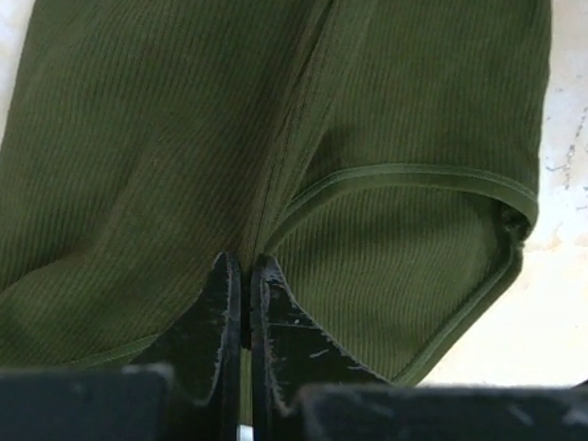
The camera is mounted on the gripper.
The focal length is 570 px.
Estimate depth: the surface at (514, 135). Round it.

The surface at (514, 135) sits about 22 centimeters away.

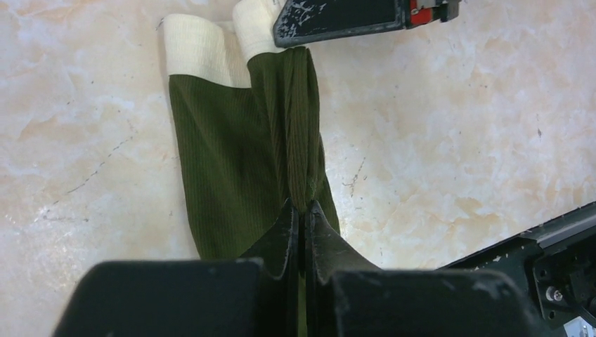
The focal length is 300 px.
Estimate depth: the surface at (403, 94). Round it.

The surface at (403, 94) sits about 25 centimeters away.

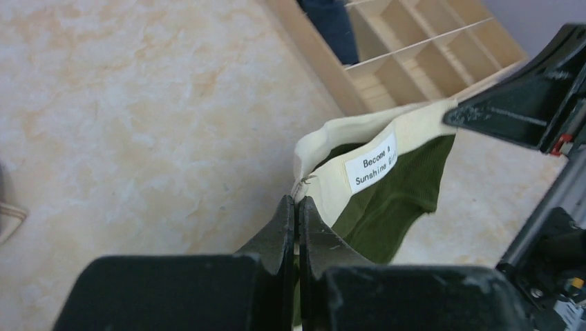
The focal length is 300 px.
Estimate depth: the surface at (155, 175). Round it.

The surface at (155, 175) sits about 34 centimeters away.

